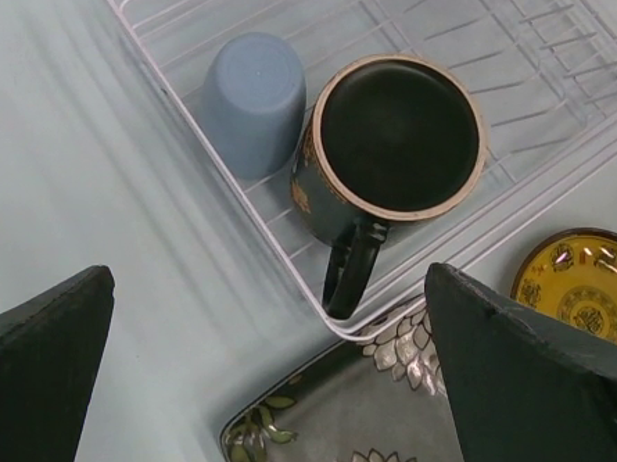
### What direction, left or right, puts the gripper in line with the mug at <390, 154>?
Right, that's it.

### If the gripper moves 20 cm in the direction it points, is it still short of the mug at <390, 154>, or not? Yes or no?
no

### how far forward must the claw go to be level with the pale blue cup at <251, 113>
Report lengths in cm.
16.2 cm or so.

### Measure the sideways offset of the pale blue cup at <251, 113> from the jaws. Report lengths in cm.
My estimate is 1.0 cm left.

